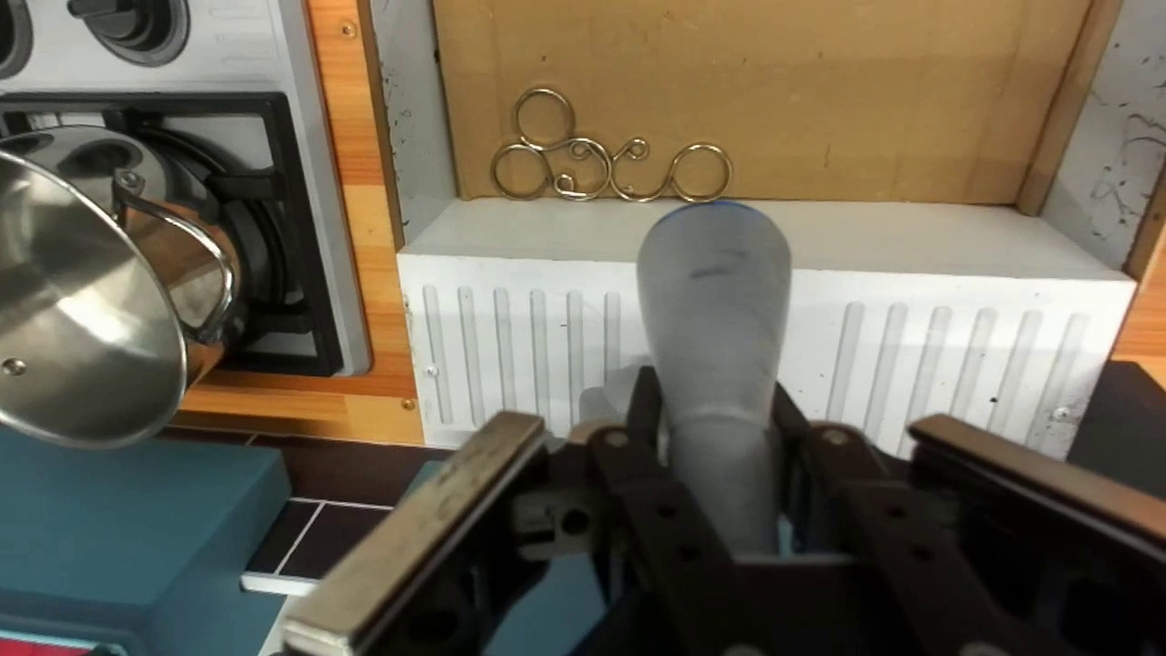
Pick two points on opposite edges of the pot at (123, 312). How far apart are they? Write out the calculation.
Actual size ≈ 12.5 cm
Edge pixels: (122, 135), (122, 445)
Size in pixels = 445 - 135 = 310 px
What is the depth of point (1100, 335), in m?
0.301
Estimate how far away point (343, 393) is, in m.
0.383
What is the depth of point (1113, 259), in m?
0.307
